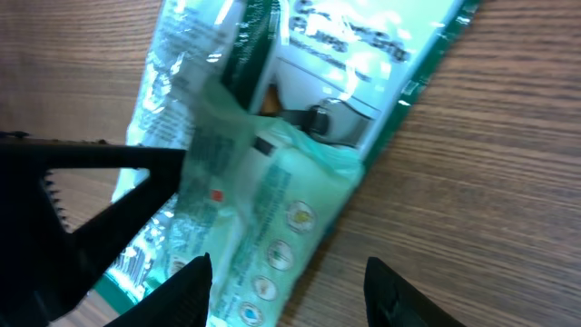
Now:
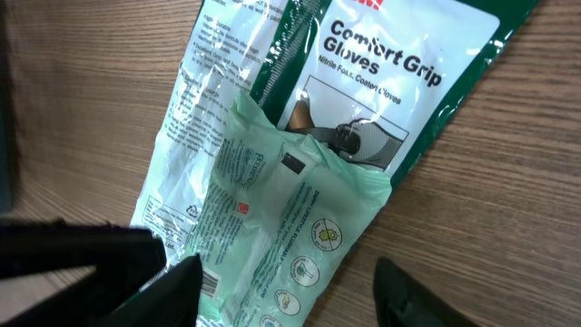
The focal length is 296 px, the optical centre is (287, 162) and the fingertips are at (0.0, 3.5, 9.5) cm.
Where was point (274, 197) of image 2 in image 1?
[247, 182]
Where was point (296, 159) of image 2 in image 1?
[267, 143]
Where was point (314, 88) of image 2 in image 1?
[283, 70]
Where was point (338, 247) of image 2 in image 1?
[312, 229]
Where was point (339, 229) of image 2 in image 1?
[313, 211]
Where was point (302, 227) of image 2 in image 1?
[275, 211]
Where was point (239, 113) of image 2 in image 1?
[209, 99]
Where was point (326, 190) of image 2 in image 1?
[298, 172]
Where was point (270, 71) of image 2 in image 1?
[237, 55]
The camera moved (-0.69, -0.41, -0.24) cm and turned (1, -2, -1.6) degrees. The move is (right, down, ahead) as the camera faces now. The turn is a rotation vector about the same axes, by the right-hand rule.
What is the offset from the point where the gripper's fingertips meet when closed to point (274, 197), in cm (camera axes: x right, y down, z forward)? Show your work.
Match in image 1: (247, 182)
Lens distortion: small
With the camera's turn undone = (247, 182) rotated by (-1, 2, 1.6) degrees = (257, 186)
Disparity in x = 257 − 274 = -17 px
Pixels from centre = 257 − 287 = -30 px
Depth = (focal length × move right − pixels from centre × move ahead) / disparity = (296 × (-0.69) − (-30) × (-0.24)) / (-17) = (-204.24 − 7.2) / (-17) = -211.44 / (-17) = 12.4 cm
Right of the camera = (x − centre x) × depth / focal length = (274 − 287) × 12.4 / 296 = -0.5 cm
Down from the camera = (y − centre y) × depth / focal length = (197 − 162) × 12.4 / 296 = 1.5 cm
Offset = (right, down, depth) − fingertips = (-0.5, 1.5, 12.4) − (0.0, 3.5, 9.5) = (-0.5, -2.0, 2.9) cm
Is that point where the fingertips would close? no
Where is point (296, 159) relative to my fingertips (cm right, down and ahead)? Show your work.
Match in image 1: (267, 143)
Lens distortion: small
With the camera's turn undone = (267, 143) rotated by (-1, 2, 1.6) degrees = (278, 148)
Disparity in x = 278 − 296 = -18 px
Pixels from centre = 278 − 287 = -9 px
Depth = (focal length × move right − pixels from centre × move ahead) / disparity = (296 × (-0.69) − (-9) × (-0.24)) / (-18) = (-204.24 − 2.16) / (-18) = -206.4 / (-18) = 11.5 cm
Right of the camera = (x − centre x) × depth / focal length = (296 − 287) × 11.5 / 296 = 0.3 cm
Down from the camera = (y − centre y) × depth / focal length = (159 − 162) × 11.5 / 296 = -0.1 cm
Offset = (right, down, depth) − fingertips = (0.3, -0.1, 11.5) − (0.0, 3.5, 9.5) = (0.3, -3.6, 2.0) cm
Is that point where the fingertips would close? no
